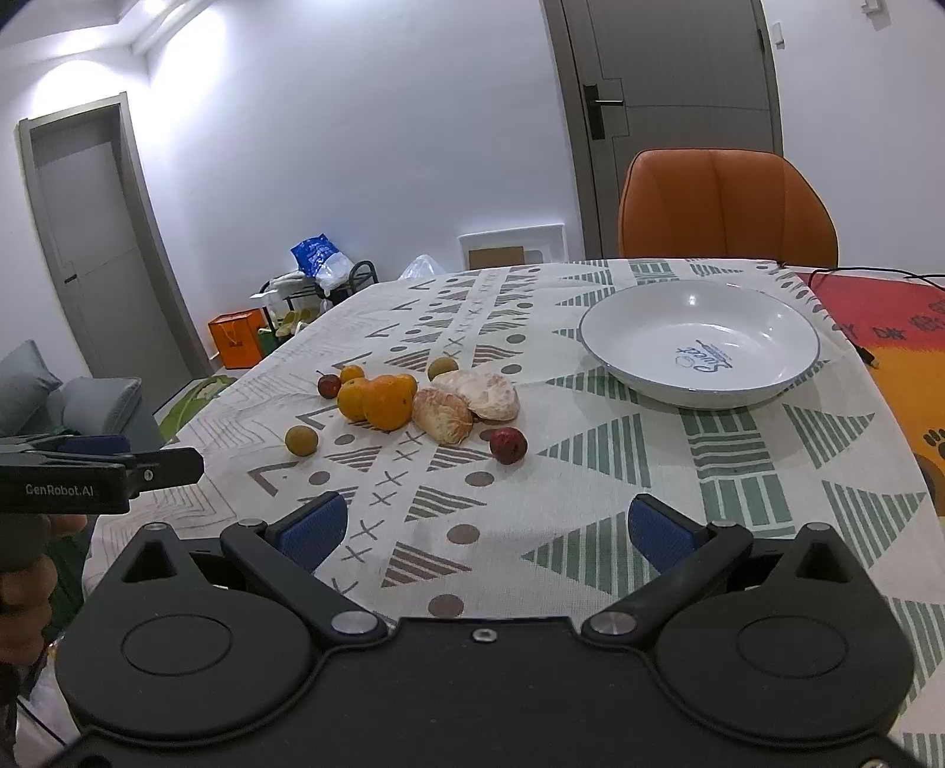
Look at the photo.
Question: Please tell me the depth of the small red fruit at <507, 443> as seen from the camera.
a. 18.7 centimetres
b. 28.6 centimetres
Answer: b.

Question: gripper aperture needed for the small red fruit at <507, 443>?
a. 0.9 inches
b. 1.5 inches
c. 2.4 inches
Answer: a.

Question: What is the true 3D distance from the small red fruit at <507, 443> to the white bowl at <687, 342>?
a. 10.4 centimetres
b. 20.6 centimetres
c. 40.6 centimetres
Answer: b.

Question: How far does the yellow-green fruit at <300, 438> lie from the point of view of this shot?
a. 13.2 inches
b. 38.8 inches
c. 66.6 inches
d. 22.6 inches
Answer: a.

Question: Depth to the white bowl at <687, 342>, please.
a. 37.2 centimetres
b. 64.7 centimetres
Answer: a.

